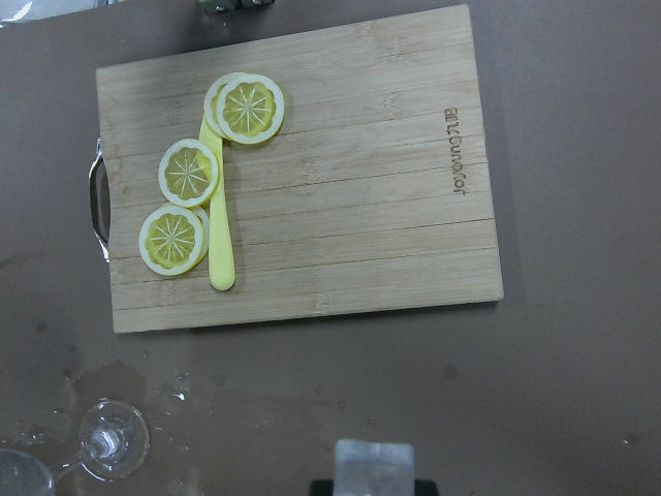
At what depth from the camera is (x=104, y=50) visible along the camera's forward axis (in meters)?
0.450

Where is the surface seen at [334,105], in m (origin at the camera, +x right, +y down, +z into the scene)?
(0.002, -0.117, 0.397)

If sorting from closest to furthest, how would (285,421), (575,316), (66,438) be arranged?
(575,316)
(285,421)
(66,438)

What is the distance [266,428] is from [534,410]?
22.0 cm

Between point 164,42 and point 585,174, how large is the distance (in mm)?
383

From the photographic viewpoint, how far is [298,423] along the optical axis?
40.5cm

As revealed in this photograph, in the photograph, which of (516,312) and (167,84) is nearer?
(516,312)

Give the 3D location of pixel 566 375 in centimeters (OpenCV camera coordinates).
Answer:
(18.4, 10.1, 37.4)

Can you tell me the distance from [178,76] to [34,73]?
15.9 centimetres

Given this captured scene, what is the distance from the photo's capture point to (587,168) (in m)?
0.379

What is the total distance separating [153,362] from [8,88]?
30.4cm

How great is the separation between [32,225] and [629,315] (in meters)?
0.527

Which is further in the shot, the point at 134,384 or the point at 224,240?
the point at 134,384

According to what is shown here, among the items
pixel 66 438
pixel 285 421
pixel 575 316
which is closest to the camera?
pixel 575 316

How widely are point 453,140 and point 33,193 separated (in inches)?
15.38

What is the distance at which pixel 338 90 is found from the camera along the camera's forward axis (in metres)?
0.397

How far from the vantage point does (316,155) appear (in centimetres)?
39.7

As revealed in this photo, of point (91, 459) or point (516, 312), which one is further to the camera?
point (91, 459)

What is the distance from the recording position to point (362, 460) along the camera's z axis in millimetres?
179

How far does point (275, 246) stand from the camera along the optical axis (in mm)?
399

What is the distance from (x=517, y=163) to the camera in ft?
1.273

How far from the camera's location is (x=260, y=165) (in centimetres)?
40.4

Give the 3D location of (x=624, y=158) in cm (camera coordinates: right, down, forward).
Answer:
(23.1, -6.9, 37.6)
